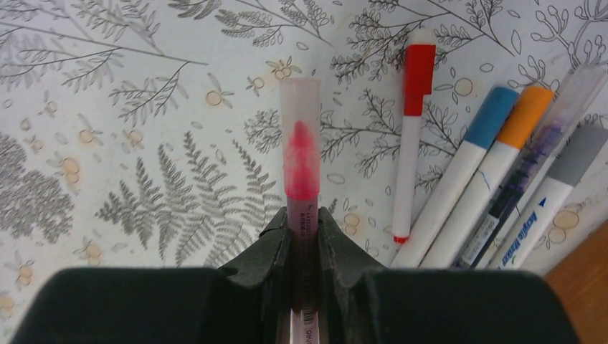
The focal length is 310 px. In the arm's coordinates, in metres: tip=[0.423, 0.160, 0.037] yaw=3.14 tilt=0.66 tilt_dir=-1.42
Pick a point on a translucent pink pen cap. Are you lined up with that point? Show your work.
Translucent pink pen cap: pixel (302, 175)
Where the gripper would land if lowered straight down: (312, 193)
Gap right in the image ≈ 0.005 m (measured parallel to the ground, though from here the point appears left of the landing spot)
Gap up in the image ≈ 0.028 m
Image right, in the arm's axes = (cos(yaw), sin(yaw)) = (cos(3.14), sin(3.14)) = (-1.000, 0.002)
Image up, in the arm's axes = (-sin(yaw), cos(yaw)) = (-0.002, -1.000)
Move = gap right × image right + gap up × image up = 0.005 × (-1.000, 0.002) + 0.028 × (-0.002, -1.000) = (-0.005, -0.028) m
New position = tip + move = (0.423, 0.160) + (-0.005, -0.028) = (0.418, 0.132) m
Distance to move = √((-0.005)² + (-0.028)²) = 0.028 m
Lined up (within 0.02 m)? 0.028 ≥ 0.02, so no
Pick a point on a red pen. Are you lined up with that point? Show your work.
Red pen: pixel (419, 64)
Where the gripper would land if lowered straight down: (312, 193)
Gap right in the image ≈ 0.054 m
Gap up in the image ≈ 0.069 m
Image right, in the arm's axes = (cos(yaw), sin(yaw)) = (cos(3.14), sin(3.14)) = (-1.000, 0.002)
Image up, in the arm's axes = (-sin(yaw), cos(yaw)) = (-0.002, -1.000)
Move = gap right × image right + gap up × image up = 0.054 × (-1.000, 0.002) + 0.069 × (-0.002, -1.000) = (-0.054, -0.069) m
New position = tip + move = (0.423, 0.160) + (-0.054, -0.069) = (0.369, 0.091) m
Distance to move = √((-0.054)² + (-0.069)²) = 0.088 m
Lined up (within 0.02 m)? 0.088 ≥ 0.02, so no
